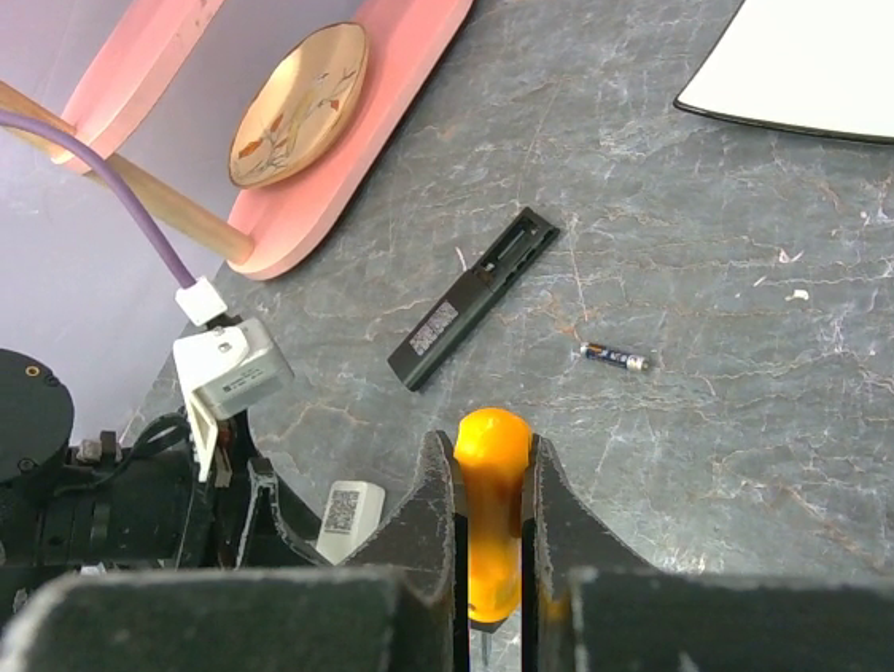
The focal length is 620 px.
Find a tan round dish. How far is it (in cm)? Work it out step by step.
Pixel: (303, 110)
Edges: (244, 186), (363, 28)
Span in pixels = sqrt((363 - 244)**2 + (186 - 28)**2) = 198 px
Real span ~ 19.2 cm
Distance from the camera = focal length * real span / span in pixels = 620 * 19.2 / 198 = 60.1 cm
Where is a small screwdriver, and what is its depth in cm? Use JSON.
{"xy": [493, 441], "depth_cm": 12.3}
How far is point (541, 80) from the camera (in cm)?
50.0
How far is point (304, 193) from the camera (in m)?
0.585
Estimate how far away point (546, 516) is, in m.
0.102
